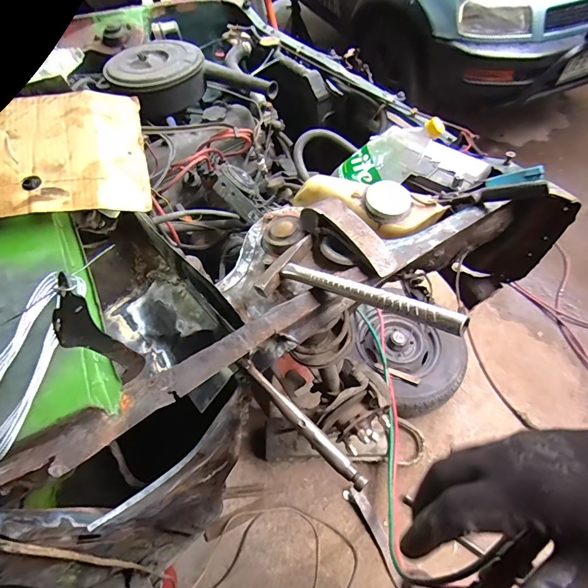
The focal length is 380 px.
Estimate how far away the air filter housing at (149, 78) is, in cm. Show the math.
Edges: (103, 77), (204, 77)
Real size across the line of sight: about 25.6 cm
Size in the image = 204 - 103 = 101 px
Depth = focal length * real size / size in the image = 380 * 25.6 / 101 = 96.3 cm
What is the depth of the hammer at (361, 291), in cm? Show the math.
Edges: (276, 263), (466, 327)
Real size across the line of sight: about 24.4 cm
Size in the image = sqrt((466 - 276)^2 + (327 - 263)^2) = 200 px
Depth = focal length * real size / size in the image = 380 * 24.4 / 200 = 46.4 cm
